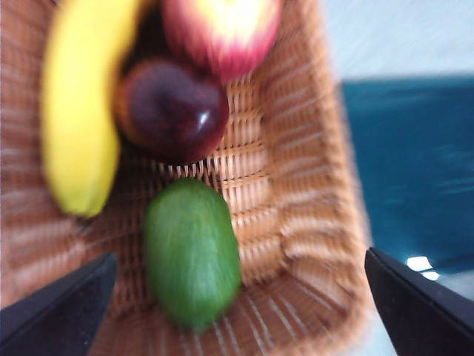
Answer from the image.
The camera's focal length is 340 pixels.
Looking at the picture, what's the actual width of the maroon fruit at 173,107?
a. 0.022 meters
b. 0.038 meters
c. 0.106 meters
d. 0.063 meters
d.
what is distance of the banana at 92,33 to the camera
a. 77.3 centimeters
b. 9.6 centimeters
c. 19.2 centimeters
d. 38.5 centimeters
c.
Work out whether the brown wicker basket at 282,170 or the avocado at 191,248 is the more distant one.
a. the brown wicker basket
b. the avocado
a.
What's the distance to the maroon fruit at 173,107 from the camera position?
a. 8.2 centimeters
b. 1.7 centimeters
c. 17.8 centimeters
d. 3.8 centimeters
c.
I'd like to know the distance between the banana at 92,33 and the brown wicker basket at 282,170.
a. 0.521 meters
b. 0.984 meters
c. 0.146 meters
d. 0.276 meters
c.
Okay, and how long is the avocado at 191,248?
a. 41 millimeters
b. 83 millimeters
b.
